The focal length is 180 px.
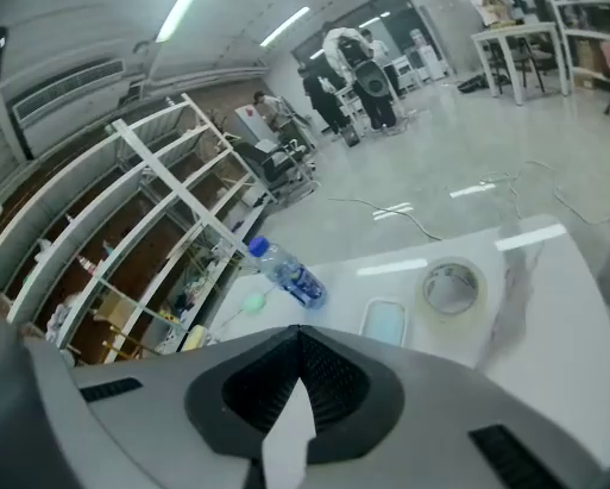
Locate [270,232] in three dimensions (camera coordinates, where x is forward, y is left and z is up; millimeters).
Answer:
(2053, 399, 138)

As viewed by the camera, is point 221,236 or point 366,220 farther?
point 221,236

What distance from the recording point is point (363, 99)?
1958mm

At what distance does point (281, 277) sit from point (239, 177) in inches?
123.57

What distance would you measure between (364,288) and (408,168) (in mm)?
1368

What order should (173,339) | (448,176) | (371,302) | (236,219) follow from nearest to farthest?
(371,302) < (448,176) < (173,339) < (236,219)

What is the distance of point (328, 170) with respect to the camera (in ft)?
7.614

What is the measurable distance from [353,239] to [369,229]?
4.81 inches

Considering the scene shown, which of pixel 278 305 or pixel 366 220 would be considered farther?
pixel 366 220

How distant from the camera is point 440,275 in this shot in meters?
0.258

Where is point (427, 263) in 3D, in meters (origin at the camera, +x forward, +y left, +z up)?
(0.311, -0.238, -0.038)

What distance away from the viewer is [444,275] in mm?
257

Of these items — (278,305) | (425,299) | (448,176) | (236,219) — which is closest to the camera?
(425,299)

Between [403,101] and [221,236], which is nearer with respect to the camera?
[221,236]

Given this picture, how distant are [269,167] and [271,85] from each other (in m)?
4.165

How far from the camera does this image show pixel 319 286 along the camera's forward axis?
0.393m

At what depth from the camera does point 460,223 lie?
29.02 inches

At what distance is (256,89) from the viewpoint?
3.815 meters

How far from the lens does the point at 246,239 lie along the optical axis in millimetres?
2399

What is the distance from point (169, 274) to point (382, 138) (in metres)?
3.193

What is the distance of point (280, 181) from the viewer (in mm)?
3248

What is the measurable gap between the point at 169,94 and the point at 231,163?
160.2 centimetres

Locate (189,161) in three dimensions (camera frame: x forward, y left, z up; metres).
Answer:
(2.243, 1.709, 1.231)
